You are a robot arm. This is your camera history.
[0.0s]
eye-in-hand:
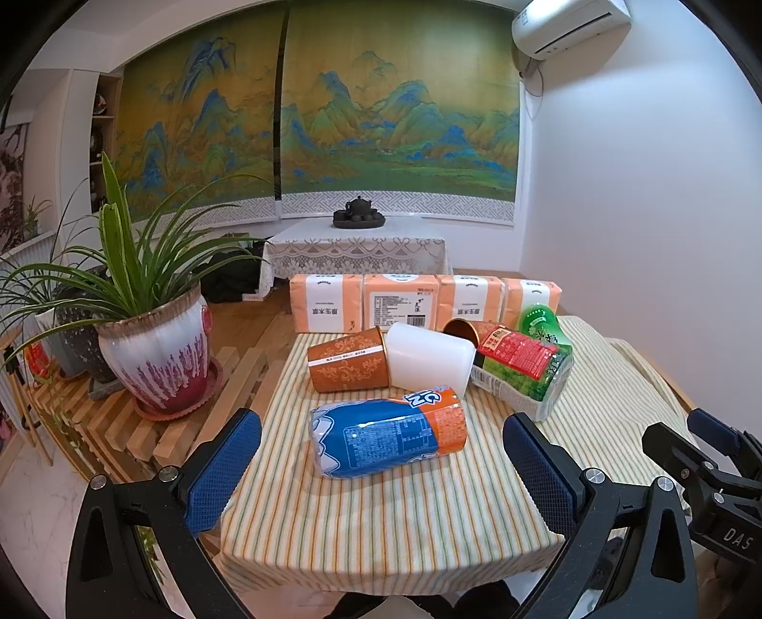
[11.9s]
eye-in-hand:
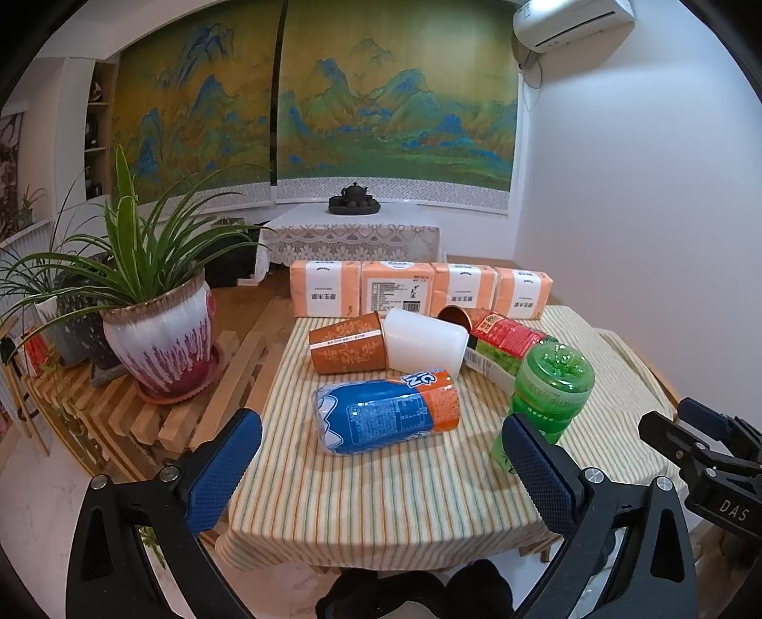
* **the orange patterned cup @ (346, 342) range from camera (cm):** 33.1
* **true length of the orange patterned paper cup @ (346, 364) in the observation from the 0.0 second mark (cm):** 8.5
